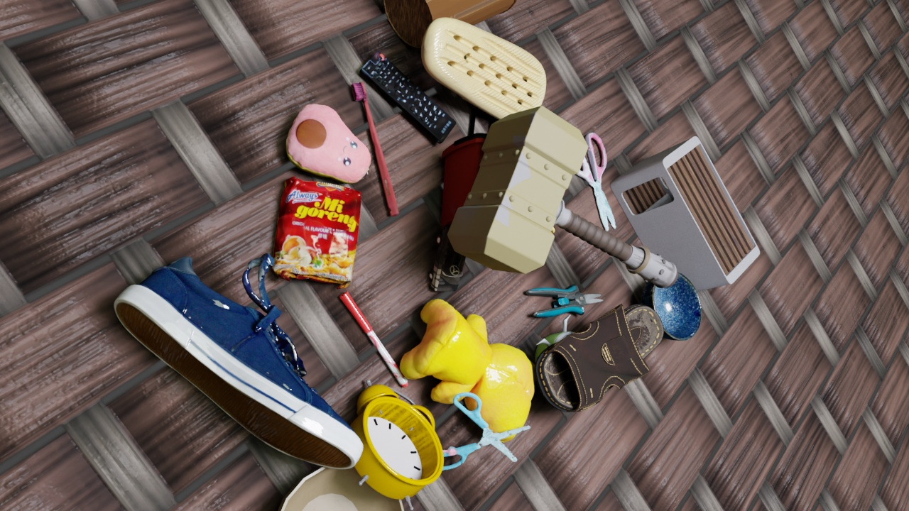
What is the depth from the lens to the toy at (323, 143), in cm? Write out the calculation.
Edge pixels: (291, 126), (371, 165)
Actual size across the view ≈ 11.2 cm
Size in pixels = √((371 - 291)² + (165 - 126)²) = 89 px
Focal length ≈ 650 px
Depth = focal length × actual size / size in pixels = 650 × 11.2 / 89 = 81.8 cm
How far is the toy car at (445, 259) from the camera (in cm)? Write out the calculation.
Edge pixels: (449, 226), (432, 290)
Actual size across the view ≈ 8.9 cm
Size in pixels = √((449 - 432)² + (290 - 226)²) = 66 px
Depth = focal length × actual size / size in pixels = 650 × 8.9 / 66 = 87.7 cm
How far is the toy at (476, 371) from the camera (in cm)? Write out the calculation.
Edge pixels: (403, 355), (527, 418)
Actual size across the view ≈ 18.0 cm
Size in pixels = √((527 - 403)² + (418 - 355)²) = 139 px
Depth = focal length × actual size / size in pixels = 650 × 18.0 / 139 = 84.2 cm
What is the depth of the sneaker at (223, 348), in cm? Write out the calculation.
Edge pixels: (117, 298), (357, 461)
Actual size across the view ≈ 30.8 cm
Size in pixels = √((357 - 117)² + (461 - 298)²) = 290 px
Depth = focal length × actual size / size in pixels = 650 × 30.8 / 290 = 69.0 cm
